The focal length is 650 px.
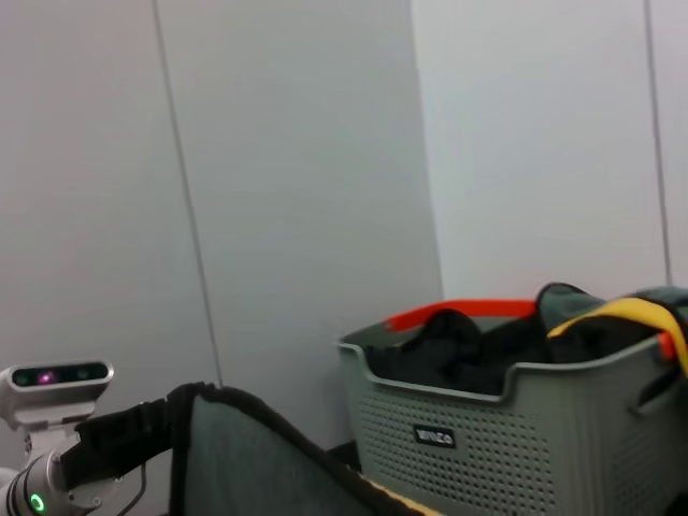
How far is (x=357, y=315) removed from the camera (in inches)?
38.88

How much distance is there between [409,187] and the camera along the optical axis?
1.03 meters

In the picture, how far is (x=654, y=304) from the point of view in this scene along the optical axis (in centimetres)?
66.7

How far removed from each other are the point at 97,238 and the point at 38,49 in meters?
0.23

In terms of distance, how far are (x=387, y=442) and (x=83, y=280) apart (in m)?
0.41

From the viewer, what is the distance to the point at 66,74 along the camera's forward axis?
0.78 metres

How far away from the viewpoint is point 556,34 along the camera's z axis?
815mm

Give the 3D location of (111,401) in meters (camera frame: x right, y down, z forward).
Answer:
(-0.297, 0.174, 0.813)

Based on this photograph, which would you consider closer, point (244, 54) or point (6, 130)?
point (6, 130)

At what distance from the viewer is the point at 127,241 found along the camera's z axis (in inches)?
32.13

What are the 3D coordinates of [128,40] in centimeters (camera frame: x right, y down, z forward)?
(-27.5, -27.3, 81.3)

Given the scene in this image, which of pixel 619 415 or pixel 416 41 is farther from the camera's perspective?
pixel 416 41

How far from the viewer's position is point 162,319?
2.760ft

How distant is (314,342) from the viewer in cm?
95.1

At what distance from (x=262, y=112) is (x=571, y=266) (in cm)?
46.2

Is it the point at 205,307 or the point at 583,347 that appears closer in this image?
the point at 583,347

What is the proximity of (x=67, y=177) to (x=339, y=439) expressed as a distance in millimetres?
522
